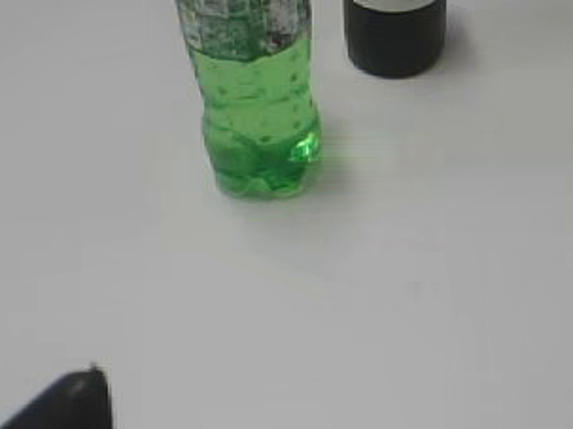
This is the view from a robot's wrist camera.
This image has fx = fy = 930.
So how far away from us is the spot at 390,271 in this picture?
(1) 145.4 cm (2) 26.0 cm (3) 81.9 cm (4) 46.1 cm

(4)

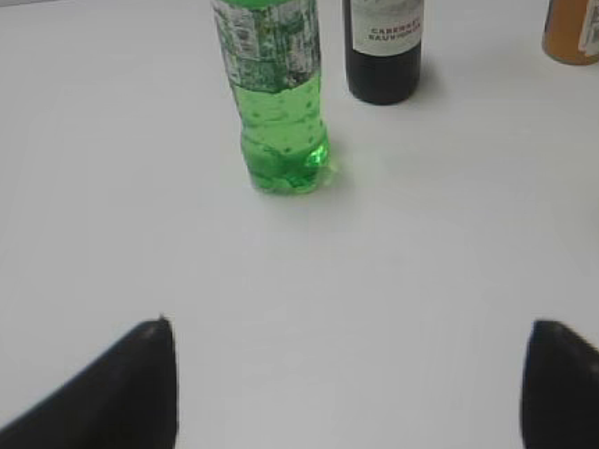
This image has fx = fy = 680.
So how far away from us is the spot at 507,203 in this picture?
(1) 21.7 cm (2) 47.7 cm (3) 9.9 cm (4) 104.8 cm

(2)

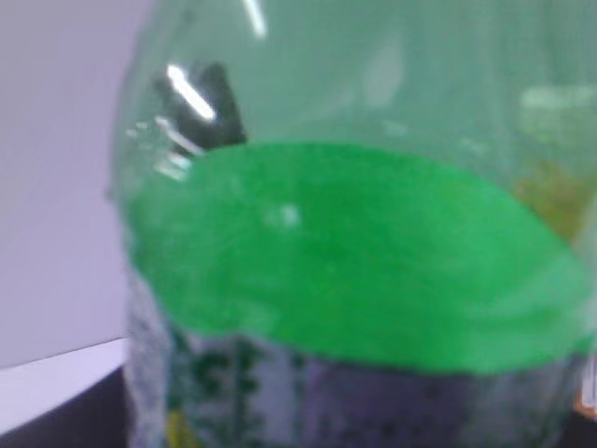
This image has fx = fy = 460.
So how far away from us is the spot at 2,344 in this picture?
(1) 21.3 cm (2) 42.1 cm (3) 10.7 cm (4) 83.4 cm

(2)

